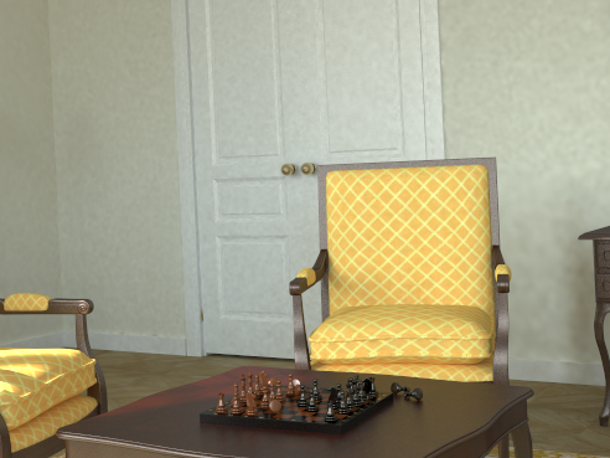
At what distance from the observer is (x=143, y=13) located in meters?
6.43

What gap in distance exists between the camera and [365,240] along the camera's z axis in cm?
417

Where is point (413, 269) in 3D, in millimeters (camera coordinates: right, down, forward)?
(395, 148, 4139)

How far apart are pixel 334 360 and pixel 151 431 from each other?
3.99 feet

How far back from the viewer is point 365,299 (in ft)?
13.7

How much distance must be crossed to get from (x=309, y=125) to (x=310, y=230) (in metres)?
0.57

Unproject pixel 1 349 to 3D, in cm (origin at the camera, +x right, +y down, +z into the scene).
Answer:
(-90, 36, 324)

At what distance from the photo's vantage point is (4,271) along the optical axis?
6431 millimetres

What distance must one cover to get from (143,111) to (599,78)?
263cm

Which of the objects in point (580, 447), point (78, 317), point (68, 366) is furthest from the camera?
point (580, 447)

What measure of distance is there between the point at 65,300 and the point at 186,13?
3.21 m

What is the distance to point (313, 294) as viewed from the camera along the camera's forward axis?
605 centimetres

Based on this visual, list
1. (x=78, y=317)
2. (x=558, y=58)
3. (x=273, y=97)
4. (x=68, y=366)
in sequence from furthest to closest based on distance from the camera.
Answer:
(x=273, y=97) > (x=558, y=58) > (x=78, y=317) > (x=68, y=366)

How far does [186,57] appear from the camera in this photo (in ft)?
20.6

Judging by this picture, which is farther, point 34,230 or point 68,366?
point 34,230

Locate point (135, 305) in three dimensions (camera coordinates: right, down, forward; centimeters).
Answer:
(-102, 47, 662)

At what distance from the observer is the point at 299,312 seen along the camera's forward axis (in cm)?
377

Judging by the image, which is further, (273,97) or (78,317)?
(273,97)

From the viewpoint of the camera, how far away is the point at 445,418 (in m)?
2.64

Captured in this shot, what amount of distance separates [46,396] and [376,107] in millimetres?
3176

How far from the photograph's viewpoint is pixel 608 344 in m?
5.33

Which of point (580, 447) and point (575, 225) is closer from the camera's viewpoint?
point (580, 447)

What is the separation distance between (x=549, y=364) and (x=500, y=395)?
2665 mm
